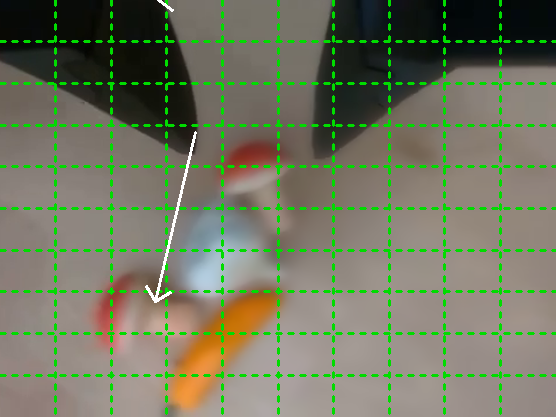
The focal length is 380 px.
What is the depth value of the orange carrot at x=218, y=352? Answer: 0.140m
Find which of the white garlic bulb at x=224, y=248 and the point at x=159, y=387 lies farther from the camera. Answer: the point at x=159, y=387
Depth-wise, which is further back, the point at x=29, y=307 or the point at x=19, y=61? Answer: the point at x=29, y=307
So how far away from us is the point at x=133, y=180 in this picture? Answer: 0.157m
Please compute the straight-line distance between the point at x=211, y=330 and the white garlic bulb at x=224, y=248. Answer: 0.040m
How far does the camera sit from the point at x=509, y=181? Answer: 0.152m
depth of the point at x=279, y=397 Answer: 0.146m
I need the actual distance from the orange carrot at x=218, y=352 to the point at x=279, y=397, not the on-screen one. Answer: 0.031m
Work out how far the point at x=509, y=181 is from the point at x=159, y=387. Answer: 0.164m
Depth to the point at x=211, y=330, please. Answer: 0.144m
